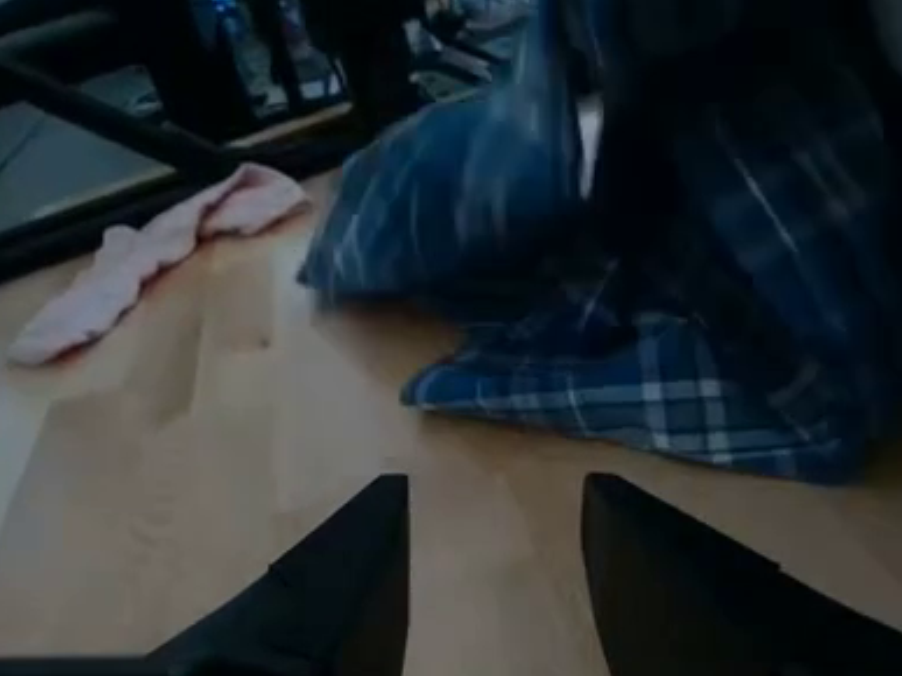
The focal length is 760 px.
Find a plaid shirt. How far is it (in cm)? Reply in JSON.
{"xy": [679, 304], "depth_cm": 29.8}
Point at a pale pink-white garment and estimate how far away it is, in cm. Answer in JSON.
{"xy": [259, 196], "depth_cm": 54.3}
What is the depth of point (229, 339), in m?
0.415
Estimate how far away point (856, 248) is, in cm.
23.8
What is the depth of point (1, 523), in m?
0.335
